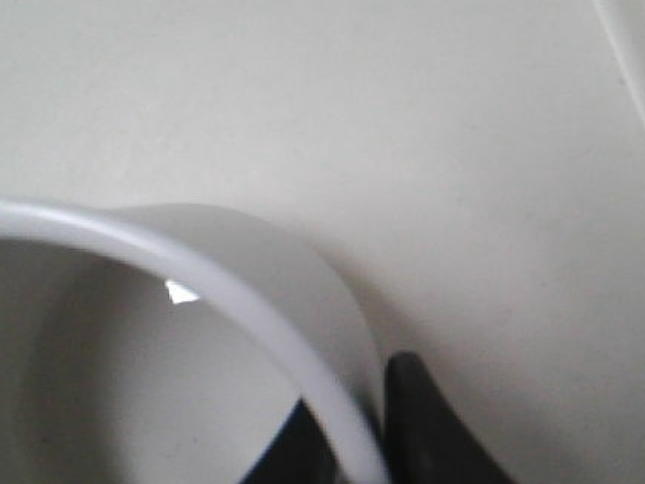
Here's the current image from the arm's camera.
(1) What's the distance to the spot at pixel [632, 174] from the camera position? A rough figure will do.
Solution: 7 inches
(2) Straight-line distance, the spot at pixel [271, 170] to the spot at pixel [540, 179]? A rough figure will do.
Solution: 3 inches
(3) Which one is farther, camera-wise: the spot at pixel [285, 459] or the spot at pixel [271, 170]?
Solution: the spot at pixel [271, 170]
(4) What's the spatial distance between the spot at pixel [285, 459] and the spot at pixel [433, 66]? A rough figure will do.
Solution: 5 inches
(5) Tell me which of the spot at pixel [123, 246] and the spot at pixel [505, 95] sits nearer to the lens.
Solution: the spot at pixel [123, 246]
(6) How much distance separates the camera from the spot at pixel [433, 66]? A rough figure will do.
Solution: 8 inches
(7) Please report the distance between the lens and the spot at pixel [540, 179]. A rough figure will do.
Solution: 7 inches
(8) dist the spot at pixel [123, 246] to the spot at pixel [505, 95]? A rough figure will do.
Solution: 5 inches
